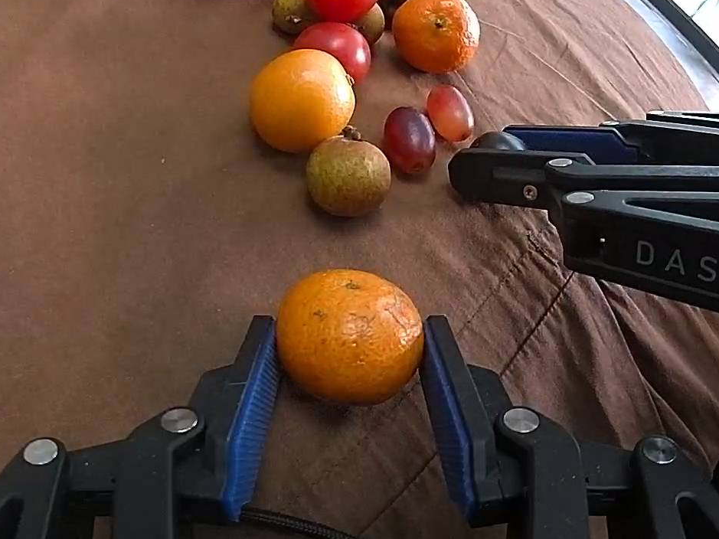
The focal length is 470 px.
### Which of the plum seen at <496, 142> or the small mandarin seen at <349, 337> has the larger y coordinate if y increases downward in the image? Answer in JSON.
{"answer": "the small mandarin"}

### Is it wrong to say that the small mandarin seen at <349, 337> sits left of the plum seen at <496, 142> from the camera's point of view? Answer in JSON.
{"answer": "no"}

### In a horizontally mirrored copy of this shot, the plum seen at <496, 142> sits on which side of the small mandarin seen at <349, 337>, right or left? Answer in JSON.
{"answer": "left"}

